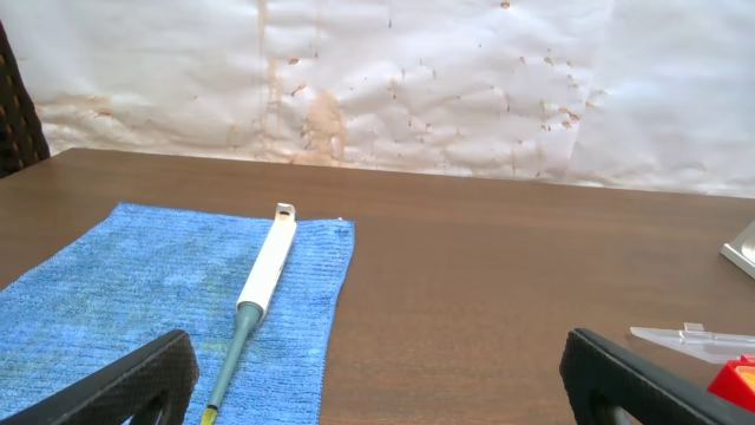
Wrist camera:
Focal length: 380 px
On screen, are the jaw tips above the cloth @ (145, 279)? no
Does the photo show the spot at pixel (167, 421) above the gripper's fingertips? no
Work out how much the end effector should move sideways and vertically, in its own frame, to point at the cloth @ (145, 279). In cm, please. left 22.7, then down 14.3
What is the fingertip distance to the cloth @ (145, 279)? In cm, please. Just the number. 34.1
